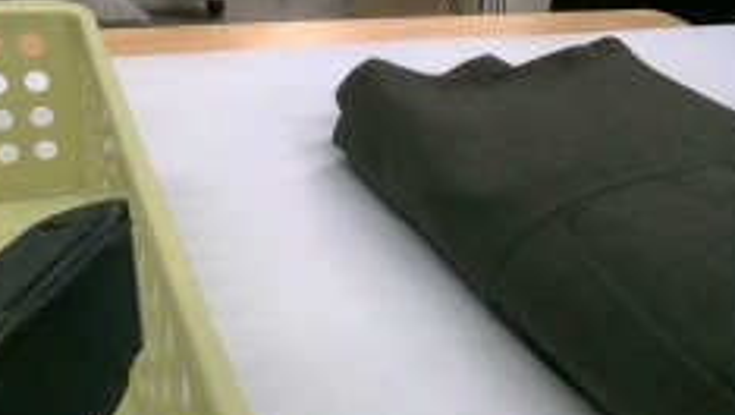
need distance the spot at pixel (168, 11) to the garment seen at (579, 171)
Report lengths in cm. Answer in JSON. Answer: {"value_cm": 200.1}
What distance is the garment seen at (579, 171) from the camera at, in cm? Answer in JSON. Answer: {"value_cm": 27.9}
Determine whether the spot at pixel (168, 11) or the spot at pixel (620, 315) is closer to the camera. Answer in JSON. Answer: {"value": "spot at pixel (620, 315)"}
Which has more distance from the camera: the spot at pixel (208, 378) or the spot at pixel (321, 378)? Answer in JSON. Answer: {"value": "spot at pixel (321, 378)"}
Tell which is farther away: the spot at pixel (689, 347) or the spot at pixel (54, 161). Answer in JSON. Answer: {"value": "spot at pixel (54, 161)"}
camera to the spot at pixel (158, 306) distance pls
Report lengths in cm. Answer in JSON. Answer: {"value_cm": 16.4}
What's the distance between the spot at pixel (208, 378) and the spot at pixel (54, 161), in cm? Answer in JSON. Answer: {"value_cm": 19.9}
